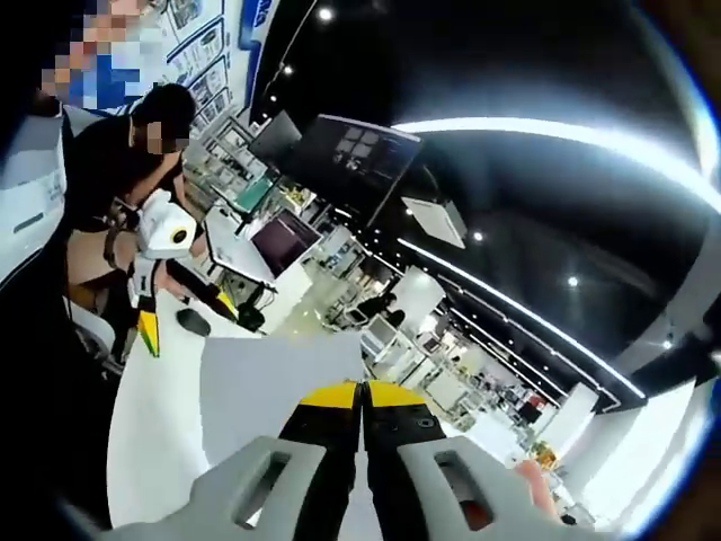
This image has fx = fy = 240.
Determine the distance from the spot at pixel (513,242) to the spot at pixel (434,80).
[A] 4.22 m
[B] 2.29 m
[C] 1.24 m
[B]
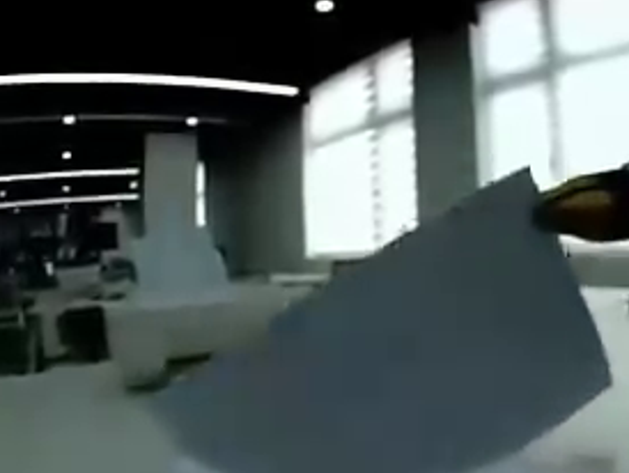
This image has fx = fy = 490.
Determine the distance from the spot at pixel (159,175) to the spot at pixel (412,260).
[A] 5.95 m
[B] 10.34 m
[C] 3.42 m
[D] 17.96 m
[A]
